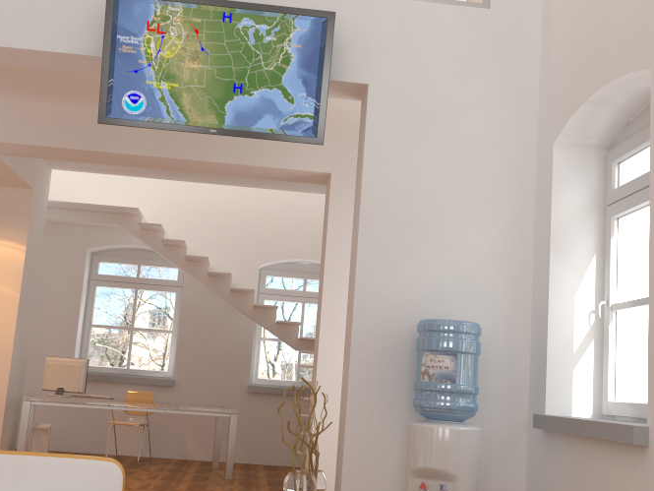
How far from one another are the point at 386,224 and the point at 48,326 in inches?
286

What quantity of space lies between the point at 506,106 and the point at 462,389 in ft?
6.24

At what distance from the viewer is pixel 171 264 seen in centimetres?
1200

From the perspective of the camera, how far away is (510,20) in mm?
5739

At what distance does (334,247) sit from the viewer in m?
7.89

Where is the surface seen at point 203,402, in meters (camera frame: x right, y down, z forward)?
(-1.62, 2.06, 11.43)

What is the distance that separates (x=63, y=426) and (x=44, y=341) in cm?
112

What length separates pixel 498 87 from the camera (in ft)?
18.6

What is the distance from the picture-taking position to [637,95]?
4.69m

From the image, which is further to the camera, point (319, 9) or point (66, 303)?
point (66, 303)

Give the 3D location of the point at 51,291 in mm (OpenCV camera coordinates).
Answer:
(-3619, 607, 11466)

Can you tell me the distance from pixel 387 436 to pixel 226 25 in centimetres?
268

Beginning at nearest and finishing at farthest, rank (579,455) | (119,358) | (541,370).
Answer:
(579,455), (541,370), (119,358)

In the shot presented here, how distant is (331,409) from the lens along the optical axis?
7.67 m

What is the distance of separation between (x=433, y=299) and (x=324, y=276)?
2531 millimetres

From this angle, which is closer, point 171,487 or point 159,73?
point 159,73

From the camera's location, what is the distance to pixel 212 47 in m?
5.32

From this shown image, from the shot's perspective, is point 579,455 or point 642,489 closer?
point 642,489

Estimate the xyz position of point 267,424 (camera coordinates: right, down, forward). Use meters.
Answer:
(-0.79, 2.35, 11.46)

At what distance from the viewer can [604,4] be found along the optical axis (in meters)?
4.67

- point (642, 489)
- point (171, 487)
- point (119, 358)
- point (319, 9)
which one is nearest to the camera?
point (642, 489)

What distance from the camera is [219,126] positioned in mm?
5375

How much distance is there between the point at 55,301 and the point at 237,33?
7.13 metres
